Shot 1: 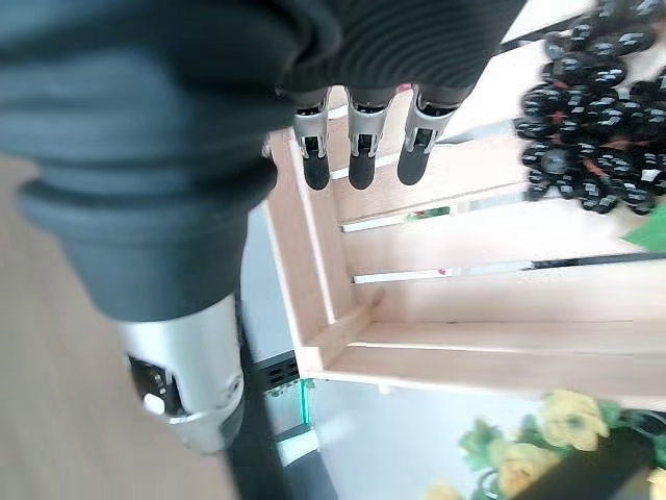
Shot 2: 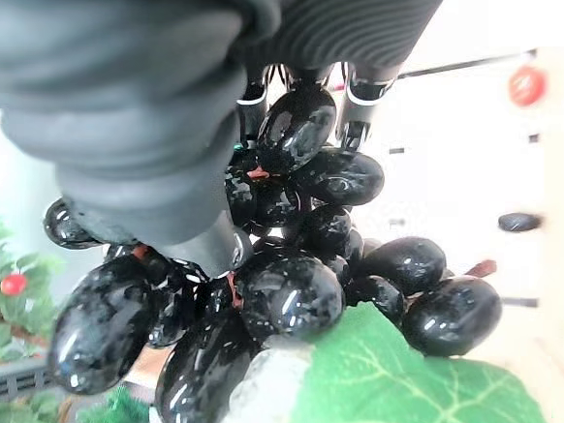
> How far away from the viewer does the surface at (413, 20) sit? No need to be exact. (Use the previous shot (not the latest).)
About 3 inches
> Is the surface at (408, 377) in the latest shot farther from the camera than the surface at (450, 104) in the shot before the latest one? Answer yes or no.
No
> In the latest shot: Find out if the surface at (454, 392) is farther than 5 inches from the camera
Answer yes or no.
No
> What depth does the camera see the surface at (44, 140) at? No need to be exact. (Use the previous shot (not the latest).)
About 2 inches
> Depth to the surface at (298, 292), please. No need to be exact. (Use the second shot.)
About 3 inches
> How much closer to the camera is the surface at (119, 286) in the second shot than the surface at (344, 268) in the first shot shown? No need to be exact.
12 inches
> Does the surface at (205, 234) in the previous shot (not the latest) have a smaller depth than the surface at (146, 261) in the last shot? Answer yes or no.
Yes
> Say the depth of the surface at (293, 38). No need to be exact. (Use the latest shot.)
About 3 inches
